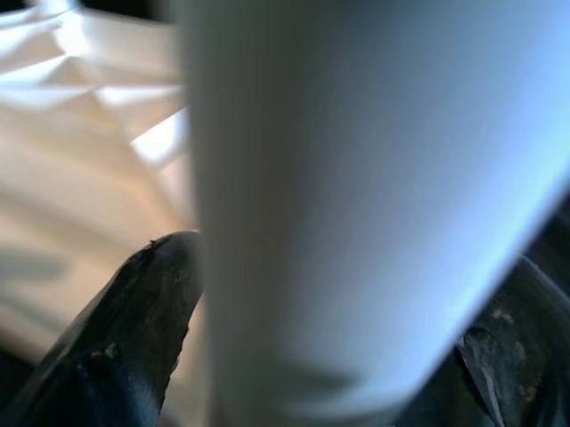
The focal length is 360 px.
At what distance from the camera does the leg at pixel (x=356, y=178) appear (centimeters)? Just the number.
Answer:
5.4
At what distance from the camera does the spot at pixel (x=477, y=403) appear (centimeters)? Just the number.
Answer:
7.2
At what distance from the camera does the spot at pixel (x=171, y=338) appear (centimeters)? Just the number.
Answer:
7.3
